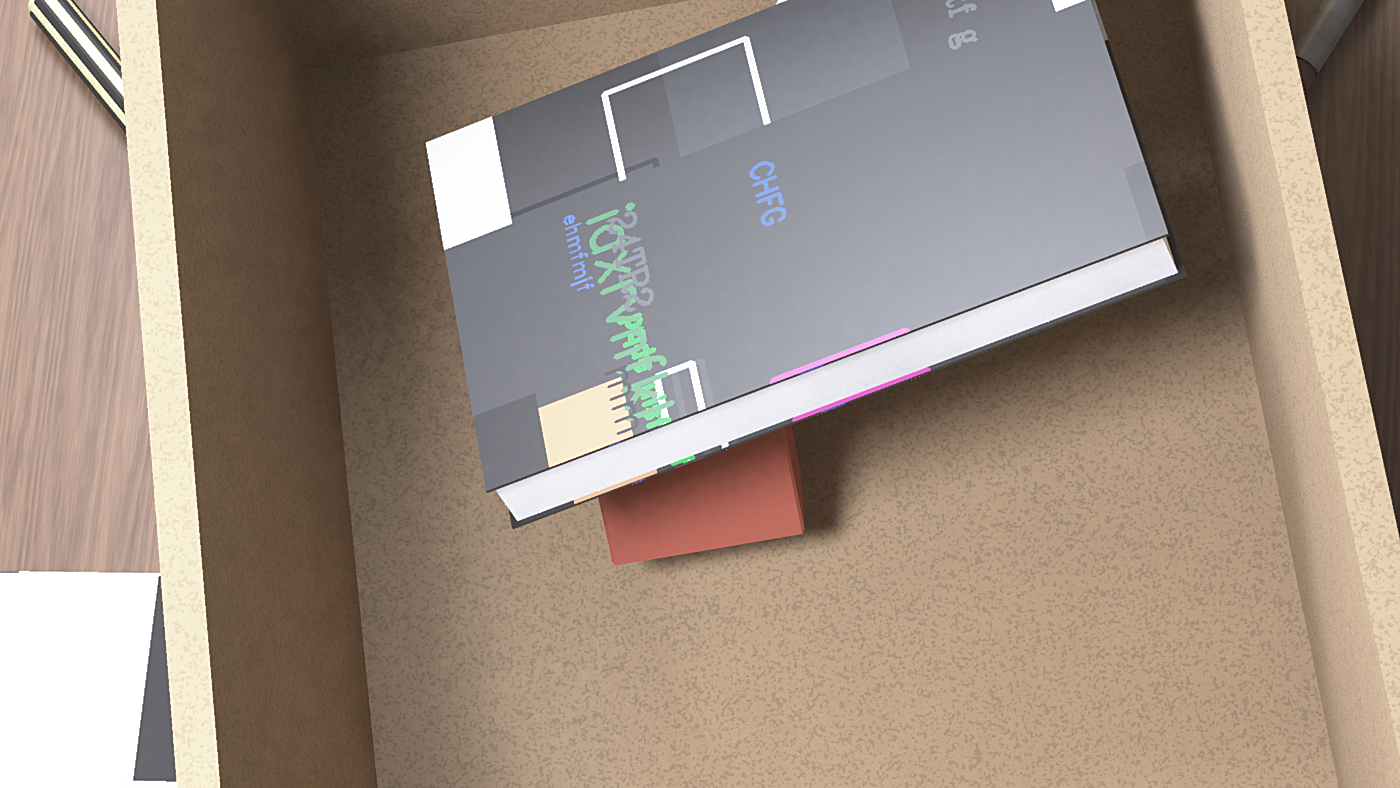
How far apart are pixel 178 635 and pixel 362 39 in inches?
13.56

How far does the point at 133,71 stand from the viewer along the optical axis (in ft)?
3.48

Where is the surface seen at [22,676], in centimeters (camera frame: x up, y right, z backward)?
(-8.6, -20.6, -122.8)

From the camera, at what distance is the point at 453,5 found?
1282 millimetres

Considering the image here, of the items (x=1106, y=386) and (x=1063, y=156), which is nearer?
(x=1063, y=156)

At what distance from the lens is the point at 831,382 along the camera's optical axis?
1104 mm

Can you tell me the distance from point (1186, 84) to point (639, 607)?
238mm

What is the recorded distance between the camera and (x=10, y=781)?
1.22 m

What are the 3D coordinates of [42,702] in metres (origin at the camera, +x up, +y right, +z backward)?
(-0.093, -0.199, -1.224)

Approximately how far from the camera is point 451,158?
1.19 m

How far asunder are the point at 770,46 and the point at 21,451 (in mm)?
279

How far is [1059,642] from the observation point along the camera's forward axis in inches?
47.03

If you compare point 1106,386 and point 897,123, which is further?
point 1106,386

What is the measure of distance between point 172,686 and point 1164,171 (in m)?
0.40

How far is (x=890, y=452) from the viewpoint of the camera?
1.23m

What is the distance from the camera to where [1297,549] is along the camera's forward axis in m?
1.17

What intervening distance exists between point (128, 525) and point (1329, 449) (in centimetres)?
42.3

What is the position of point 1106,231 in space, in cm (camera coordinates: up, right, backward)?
(4.4, 10.9, -108.7)

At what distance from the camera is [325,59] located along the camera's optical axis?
1302 mm

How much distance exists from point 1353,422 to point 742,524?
26.0cm
